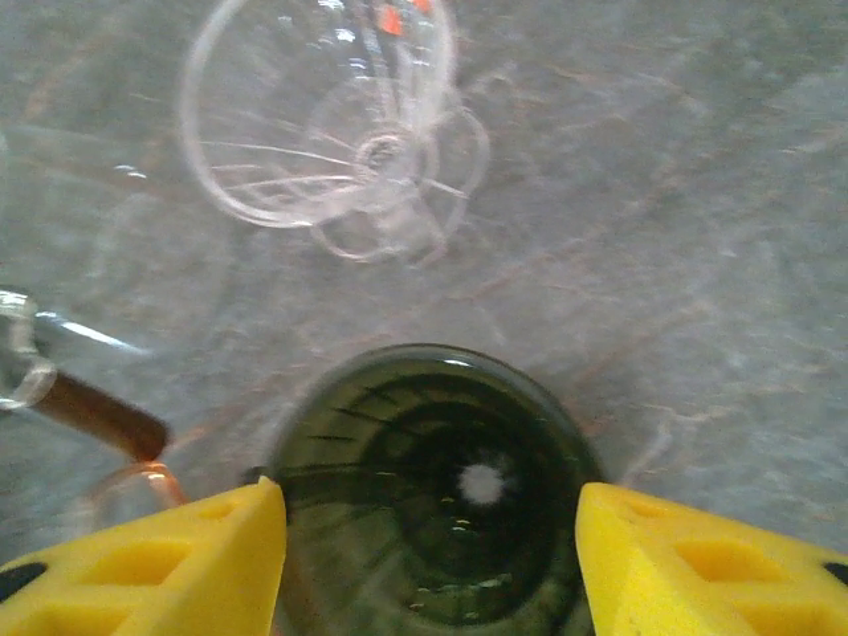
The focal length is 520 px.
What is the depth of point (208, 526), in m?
0.074
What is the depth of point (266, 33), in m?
0.290
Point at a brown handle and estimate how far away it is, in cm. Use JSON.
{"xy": [72, 403], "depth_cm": 19.8}
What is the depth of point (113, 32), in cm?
33.2
